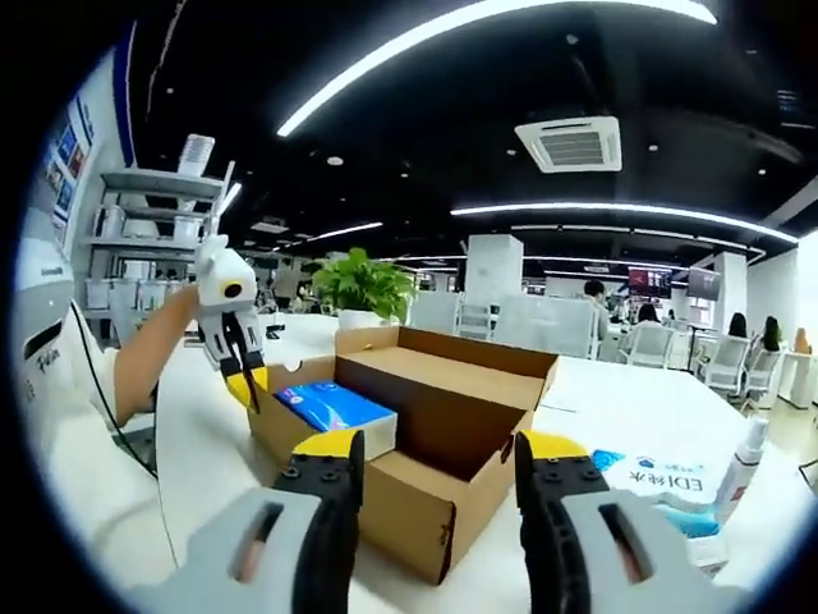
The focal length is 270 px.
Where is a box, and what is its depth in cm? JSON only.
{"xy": [462, 395], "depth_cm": 27.0}
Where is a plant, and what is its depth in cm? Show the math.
Position in the image: (355, 282)
Edge pixels: (358, 310), (368, 259)
Apparent span = √((368 − 358)² + (310 − 259)²) = 52 px
Physical span ≈ 17.5 cm
Distance from the camera = focal length × physical span ÷ apparent span = 270 × 17.5 ÷ 52 = 90.9 cm
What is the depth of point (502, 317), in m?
1.27
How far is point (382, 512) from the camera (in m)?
0.13
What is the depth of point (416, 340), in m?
0.49
